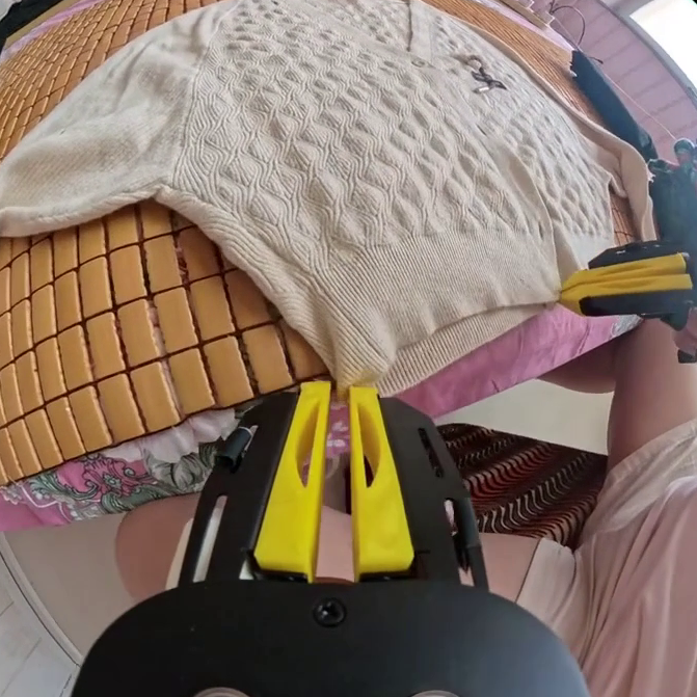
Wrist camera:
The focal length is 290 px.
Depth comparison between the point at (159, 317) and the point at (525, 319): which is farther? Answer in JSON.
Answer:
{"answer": "point at (525, 319)"}
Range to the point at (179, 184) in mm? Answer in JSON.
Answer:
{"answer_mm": 146}
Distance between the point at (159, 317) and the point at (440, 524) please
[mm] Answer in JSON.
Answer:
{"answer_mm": 170}
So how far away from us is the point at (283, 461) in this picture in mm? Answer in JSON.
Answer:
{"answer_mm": 80}
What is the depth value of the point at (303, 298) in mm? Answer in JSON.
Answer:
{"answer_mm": 159}
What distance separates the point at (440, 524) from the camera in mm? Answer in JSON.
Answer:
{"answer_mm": 63}
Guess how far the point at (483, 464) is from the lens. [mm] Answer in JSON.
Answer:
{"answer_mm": 429}
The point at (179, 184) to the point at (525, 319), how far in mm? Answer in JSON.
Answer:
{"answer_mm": 263}
